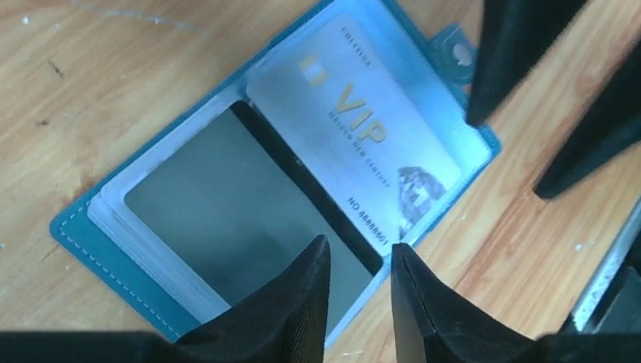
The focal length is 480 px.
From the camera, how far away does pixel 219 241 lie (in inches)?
6.58

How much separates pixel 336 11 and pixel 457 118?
69 millimetres

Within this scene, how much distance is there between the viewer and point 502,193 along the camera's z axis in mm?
229

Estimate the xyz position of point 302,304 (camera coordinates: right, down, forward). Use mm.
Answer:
(-3, 24, 94)

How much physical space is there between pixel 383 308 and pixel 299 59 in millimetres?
109

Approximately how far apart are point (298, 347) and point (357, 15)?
15.1 centimetres

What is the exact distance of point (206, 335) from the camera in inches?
3.06

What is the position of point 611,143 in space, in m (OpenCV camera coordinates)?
(0.068, -0.009, 0.107)

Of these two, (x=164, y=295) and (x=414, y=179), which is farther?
(x=414, y=179)

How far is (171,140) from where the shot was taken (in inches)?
6.50

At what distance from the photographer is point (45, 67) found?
0.545ft

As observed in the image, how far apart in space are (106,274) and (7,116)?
60 millimetres

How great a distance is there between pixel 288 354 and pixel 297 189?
0.111 metres

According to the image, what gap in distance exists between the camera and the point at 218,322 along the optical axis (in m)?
0.086

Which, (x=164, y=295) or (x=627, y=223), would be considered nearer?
(x=164, y=295)

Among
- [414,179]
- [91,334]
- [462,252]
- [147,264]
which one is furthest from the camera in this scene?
[462,252]

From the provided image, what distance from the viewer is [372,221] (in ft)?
0.629

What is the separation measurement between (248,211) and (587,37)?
8.30 inches

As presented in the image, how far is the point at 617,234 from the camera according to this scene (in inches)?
10.12

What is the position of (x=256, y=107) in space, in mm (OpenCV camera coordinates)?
(-23, -27, 179)

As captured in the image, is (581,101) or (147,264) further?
(581,101)

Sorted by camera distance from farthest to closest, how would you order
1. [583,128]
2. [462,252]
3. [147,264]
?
[462,252]
[147,264]
[583,128]

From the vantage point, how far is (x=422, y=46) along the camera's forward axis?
20.6 cm
